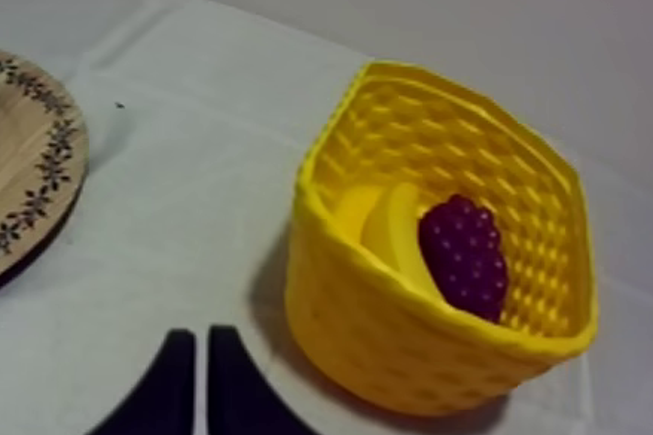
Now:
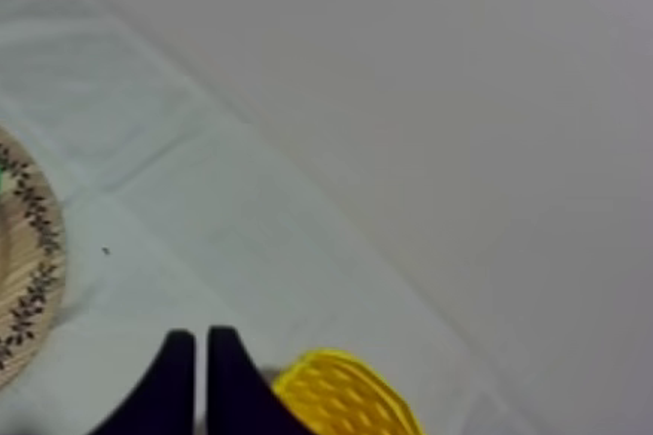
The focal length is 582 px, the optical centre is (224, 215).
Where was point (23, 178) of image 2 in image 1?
[11, 69]
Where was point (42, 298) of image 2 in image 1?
[67, 147]
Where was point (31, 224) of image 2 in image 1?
[33, 98]
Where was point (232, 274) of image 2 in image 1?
[257, 98]
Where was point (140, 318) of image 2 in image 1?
[181, 147]
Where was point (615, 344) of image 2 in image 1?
[645, 54]
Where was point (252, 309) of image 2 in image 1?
[291, 120]
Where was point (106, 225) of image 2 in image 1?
[111, 88]
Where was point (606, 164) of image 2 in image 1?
out of view
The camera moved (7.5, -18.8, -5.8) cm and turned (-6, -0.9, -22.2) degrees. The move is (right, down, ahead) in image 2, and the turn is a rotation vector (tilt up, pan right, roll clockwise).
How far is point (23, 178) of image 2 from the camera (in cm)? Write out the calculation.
Match in image 1: (11, 69)
Lens distortion: too large to triangulate
Depth ≈ 48.6 cm
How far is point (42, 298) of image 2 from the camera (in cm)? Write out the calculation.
Match in image 1: (67, 147)
Lens distortion: too large to triangulate
Depth ≈ 43.9 cm
